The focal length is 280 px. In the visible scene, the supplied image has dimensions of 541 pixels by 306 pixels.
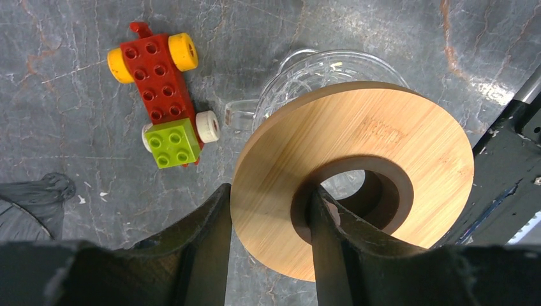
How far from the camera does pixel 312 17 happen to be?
0.722 feet

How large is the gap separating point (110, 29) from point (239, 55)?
0.343ft

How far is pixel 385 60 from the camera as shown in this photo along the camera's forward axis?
0.237m

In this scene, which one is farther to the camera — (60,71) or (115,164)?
(115,164)

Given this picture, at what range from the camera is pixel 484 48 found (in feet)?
0.770

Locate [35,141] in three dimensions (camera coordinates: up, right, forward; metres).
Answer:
(0.011, -0.226, 0.258)

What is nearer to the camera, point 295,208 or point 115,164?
point 295,208

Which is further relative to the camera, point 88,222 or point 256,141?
point 88,222

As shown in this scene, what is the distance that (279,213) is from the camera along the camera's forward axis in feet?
0.444

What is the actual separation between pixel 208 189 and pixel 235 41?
148mm

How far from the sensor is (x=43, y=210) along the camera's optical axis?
0.210 m

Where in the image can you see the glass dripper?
(306,70)

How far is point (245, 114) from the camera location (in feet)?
0.831

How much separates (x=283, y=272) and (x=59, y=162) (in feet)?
0.822

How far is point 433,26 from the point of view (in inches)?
8.89

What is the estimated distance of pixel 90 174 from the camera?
0.275 metres

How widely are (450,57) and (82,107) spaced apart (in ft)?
1.073

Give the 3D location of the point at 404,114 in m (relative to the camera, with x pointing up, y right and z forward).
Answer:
(0.016, 0.053, 0.113)
